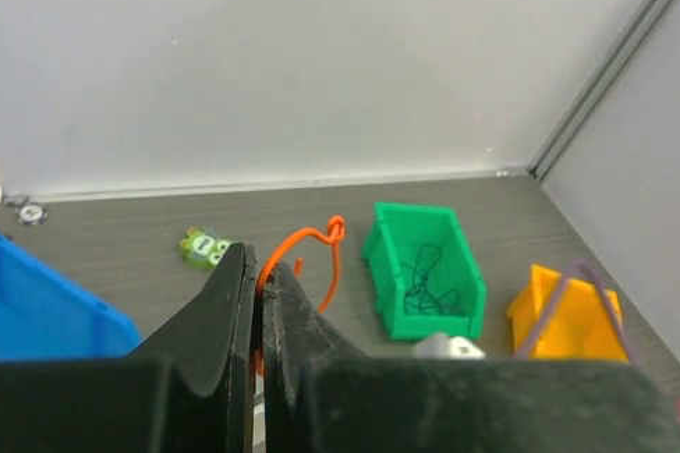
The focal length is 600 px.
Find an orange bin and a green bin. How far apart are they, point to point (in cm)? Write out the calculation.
Orange bin: at (577, 336), depth ~ 82.6 cm
Green bin: at (429, 282), depth ~ 84.0 cm
Offset in the image plane ~ 21.4 cm
Depth offset = 84.0 - 82.6 = 1.4 cm
Distance = sqrt(offset in the image plane**2 + depth offset**2) = sqrt(21.4**2 + 1.4**2) = 21.4 cm
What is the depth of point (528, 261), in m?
0.926
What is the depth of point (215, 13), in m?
0.703
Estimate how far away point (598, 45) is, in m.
0.940
